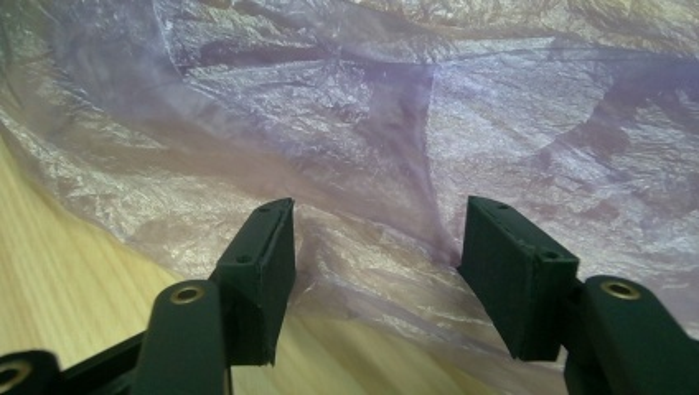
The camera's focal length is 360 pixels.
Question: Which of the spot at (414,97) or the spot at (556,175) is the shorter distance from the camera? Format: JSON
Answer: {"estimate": "spot at (556,175)"}

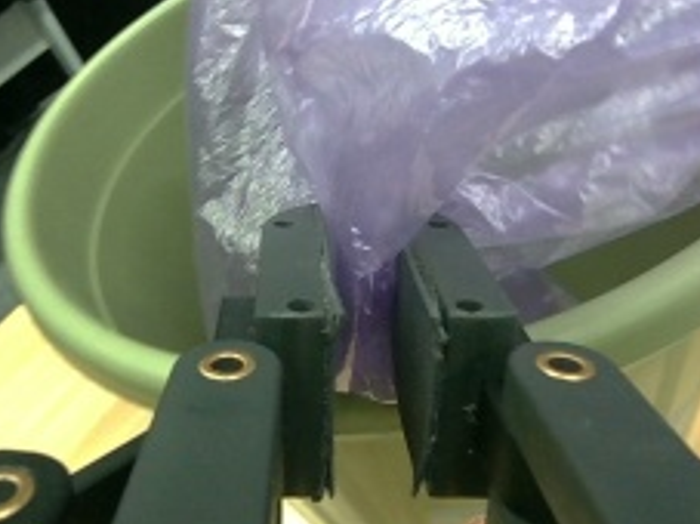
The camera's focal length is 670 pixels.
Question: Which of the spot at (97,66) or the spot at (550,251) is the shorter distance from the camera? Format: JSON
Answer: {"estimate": "spot at (550,251)"}

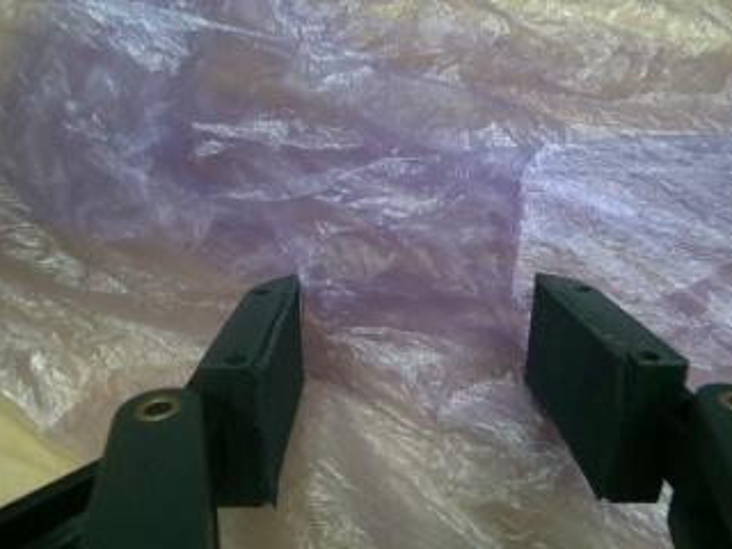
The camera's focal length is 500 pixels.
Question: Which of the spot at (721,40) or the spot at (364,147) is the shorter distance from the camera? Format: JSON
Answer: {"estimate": "spot at (364,147)"}

